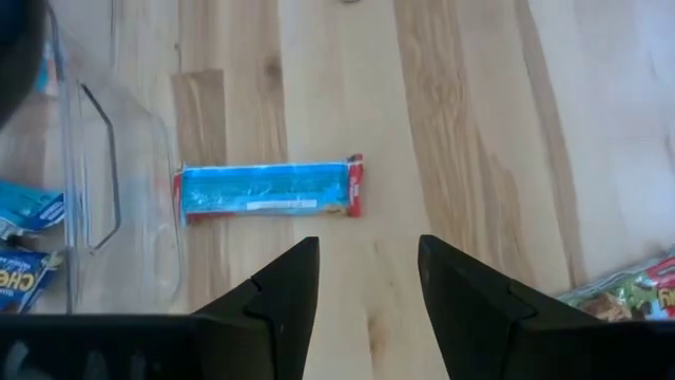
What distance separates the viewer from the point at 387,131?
0.24 metres

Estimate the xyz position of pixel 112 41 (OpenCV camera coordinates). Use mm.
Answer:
(-173, -116, 257)

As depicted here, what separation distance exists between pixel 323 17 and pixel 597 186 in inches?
9.08

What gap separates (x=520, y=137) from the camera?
239mm

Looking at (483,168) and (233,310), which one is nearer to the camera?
(233,310)

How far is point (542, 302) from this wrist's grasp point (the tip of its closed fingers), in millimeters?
54

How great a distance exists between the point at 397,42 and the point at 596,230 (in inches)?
7.50

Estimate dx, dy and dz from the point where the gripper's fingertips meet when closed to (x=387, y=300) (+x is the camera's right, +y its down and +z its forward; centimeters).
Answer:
(2.1, 5.0, 11.2)

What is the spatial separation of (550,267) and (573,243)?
2.3cm

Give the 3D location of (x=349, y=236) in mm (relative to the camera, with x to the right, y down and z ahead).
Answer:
(6, 29, 229)

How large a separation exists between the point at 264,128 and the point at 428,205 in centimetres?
12.7

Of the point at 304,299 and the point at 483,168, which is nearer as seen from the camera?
the point at 304,299

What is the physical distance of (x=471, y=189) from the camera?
0.23 meters

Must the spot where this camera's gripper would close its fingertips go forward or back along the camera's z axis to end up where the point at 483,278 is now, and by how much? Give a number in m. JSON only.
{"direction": "back", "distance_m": 0.034}

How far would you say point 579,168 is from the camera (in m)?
0.23

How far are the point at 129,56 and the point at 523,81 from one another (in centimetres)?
29.4

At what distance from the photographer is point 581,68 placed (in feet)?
0.81

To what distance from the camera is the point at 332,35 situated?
0.26 meters

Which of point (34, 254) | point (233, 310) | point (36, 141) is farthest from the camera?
point (36, 141)

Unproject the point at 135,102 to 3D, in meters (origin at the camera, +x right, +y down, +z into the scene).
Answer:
(-0.150, -0.067, 0.248)

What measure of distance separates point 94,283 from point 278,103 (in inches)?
6.83

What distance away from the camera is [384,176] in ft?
0.77

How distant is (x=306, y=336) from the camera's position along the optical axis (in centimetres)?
8.6

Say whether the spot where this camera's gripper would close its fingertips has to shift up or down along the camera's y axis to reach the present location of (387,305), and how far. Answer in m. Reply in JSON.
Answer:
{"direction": "down", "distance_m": 0.053}

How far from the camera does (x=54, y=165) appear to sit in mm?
239

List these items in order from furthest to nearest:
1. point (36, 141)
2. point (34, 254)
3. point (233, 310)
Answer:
1. point (36, 141)
2. point (34, 254)
3. point (233, 310)
